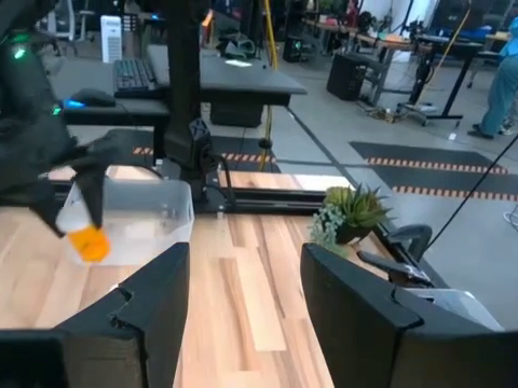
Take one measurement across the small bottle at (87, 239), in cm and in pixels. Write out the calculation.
Physical size ≈ 8.5 cm
Edge pixels: (64, 202), (101, 262)
Size in pixels = √((101 - 64)² + (262 - 202)²) = 70 px
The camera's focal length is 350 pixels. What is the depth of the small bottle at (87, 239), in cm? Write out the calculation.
Distance = focal length × physical size / size in pixels = 350 × 8.5 / 70 = 42.5 cm
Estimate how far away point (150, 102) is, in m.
1.051
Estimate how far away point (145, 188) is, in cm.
62.7
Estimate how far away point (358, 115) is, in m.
4.435
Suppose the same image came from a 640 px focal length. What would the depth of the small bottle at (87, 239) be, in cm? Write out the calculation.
Distance = focal length × physical size / size in pixels = 640 × 8.5 / 70 = 77.7 cm
